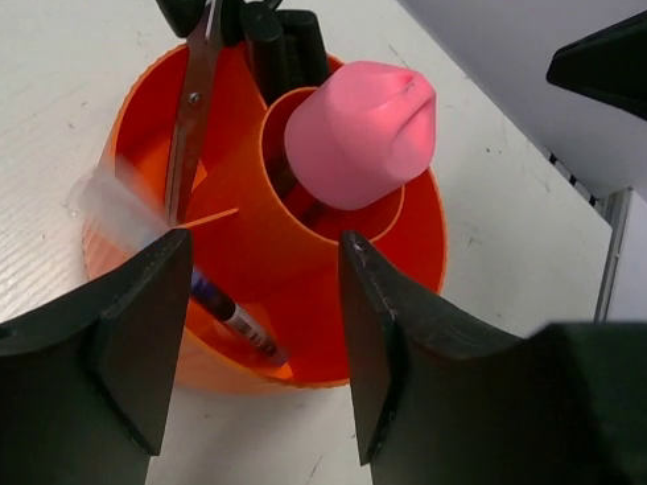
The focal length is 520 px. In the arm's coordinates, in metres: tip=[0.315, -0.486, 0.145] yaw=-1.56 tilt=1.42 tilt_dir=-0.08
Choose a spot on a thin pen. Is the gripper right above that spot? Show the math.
Thin pen: pixel (233, 320)
Going straight down, the gripper lands at: (205, 283)
Offset right in the picture ≈ 0.016 m
Offset up in the picture ≈ -0.009 m
Picture right, in the arm's axes = (cos(yaw), sin(yaw)) = (cos(-1.56), sin(-1.56)) = (0.011, -1.000)
Picture up, in the arm's axes = (-sin(yaw), cos(yaw)) = (1.000, 0.011)
Move = offset right × picture right + offset up × picture up = 0.016 × (0.011, -1.000) + (-0.009) × (1.000, 0.011) = (-0.009, -0.016) m
New position = tip + move = (0.315, -0.486) + (-0.009, -0.016) = (0.306, -0.502) m
Length of the move = √((-0.009)² + (-0.016)²) = 0.018 m
Lined up (within 0.02 m)? 0.018 < 0.02, so yes
